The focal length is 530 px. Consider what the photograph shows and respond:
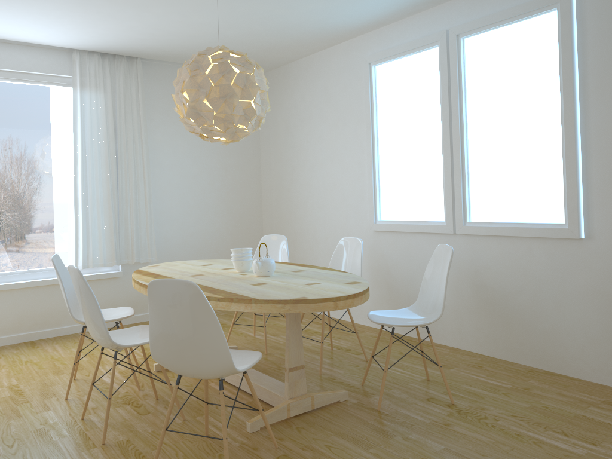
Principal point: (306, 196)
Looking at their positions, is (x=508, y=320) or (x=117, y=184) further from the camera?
(x=117, y=184)

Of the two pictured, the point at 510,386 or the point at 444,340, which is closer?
the point at 510,386

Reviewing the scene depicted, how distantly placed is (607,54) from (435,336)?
7.90 ft

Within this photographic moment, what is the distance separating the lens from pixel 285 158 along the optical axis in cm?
593

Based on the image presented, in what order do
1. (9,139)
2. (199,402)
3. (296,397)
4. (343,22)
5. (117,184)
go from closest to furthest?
(296,397), (199,402), (343,22), (9,139), (117,184)

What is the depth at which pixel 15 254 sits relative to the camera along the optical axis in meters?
4.84

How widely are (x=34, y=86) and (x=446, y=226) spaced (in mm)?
3952

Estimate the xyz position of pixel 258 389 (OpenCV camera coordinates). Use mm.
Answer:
(-287, 1169, 3199)

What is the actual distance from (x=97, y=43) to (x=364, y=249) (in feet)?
10.2

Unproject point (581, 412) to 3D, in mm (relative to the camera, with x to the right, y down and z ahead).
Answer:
(1492, 1174, 2867)

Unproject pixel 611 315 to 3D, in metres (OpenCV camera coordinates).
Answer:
(1.86, 0.72, 3.21)

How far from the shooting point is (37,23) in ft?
14.1

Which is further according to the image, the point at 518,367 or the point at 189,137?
the point at 189,137

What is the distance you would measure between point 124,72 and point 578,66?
409 cm

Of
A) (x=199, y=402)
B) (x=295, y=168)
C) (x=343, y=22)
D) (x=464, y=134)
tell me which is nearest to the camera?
(x=199, y=402)

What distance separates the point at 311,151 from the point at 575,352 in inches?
122

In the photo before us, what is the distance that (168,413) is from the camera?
7.78ft

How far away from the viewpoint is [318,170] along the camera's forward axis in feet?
17.9

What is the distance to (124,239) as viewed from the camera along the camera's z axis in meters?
5.27

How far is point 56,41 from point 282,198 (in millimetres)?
2734

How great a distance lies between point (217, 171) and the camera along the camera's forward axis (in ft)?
19.7

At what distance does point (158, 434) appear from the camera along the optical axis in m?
2.78

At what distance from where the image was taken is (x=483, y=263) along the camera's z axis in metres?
3.92
